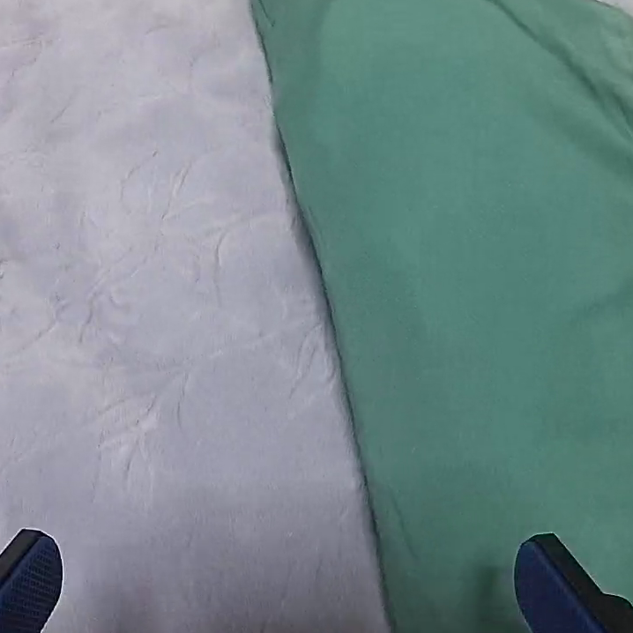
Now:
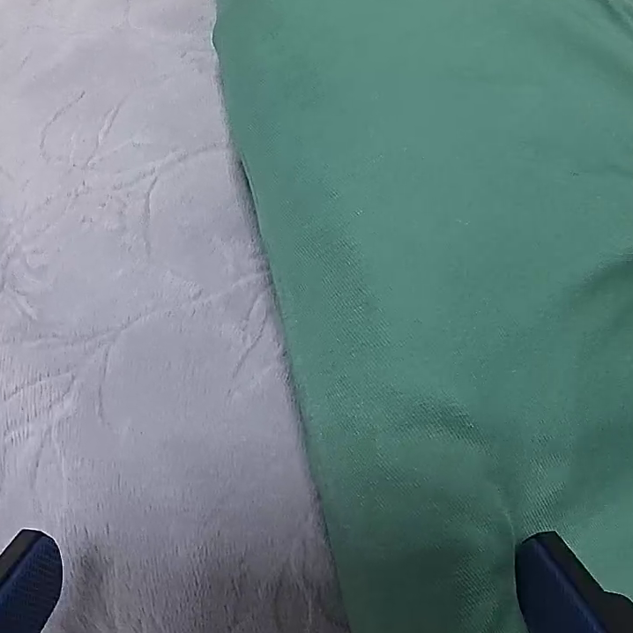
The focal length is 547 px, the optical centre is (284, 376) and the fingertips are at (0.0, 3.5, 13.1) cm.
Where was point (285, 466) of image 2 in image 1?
[328, 471]
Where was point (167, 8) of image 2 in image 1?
[226, 77]
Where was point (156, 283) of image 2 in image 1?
[226, 324]
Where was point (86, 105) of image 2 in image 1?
[159, 163]
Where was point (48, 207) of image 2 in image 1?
[131, 254]
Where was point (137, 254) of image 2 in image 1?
[210, 299]
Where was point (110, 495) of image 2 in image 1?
[188, 493]
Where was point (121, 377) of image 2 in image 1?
[197, 398]
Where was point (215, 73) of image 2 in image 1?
[270, 144]
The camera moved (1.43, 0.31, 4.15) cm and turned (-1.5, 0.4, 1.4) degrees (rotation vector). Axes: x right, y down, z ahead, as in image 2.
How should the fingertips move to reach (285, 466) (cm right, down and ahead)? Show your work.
Same point in image 1: (328, 471)
Lens distortion: small
With the camera's turn undone = (328, 471) rotated by (1.5, -0.4, -1.4) degrees = (326, 455)
Shift in x = 326 - 285 = 41 px
Pixels from centre = 326 - 284 = 42 px
Depth = (focal length * move right - pixels from centre * move ahead) / shift = (547 * 1.43 - 42 * 4.15) / 41 = (782.21 - 174.3) / 41 = 607.91 / 41 = 14.8 cm
Right of the camera = (x - centre x) * depth / focal length = (285 - 284) * 14.8 / 547 = 0.0 cm
Down from the camera = (y - centre y) * depth / focal length = (466 - 376) * 14.8 / 547 = 2.4 cm
From the fingertips = (right, down, depth) - fingertips = (0.0, 2.4, 14.8) - (0.0, 3.5, 13.1) = (0.0, -1.1, 1.7) cm
Is that point where the fingertips would close? no
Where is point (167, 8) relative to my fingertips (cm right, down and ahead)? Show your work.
Same point in image 1: (226, 77)
Lens distortion: too large to triangulate
Depth by eye: about 17.7 cm
Right of the camera: about -4.7 cm
Down from the camera: about -14.6 cm
From the fingertips = (right, down, depth) - fingertips = (-4.7, -14.6, 17.7) - (0.0, 3.5, 13.1) = (-4.7, -18.1, 4.6) cm
Is that point where the fingertips would close? no
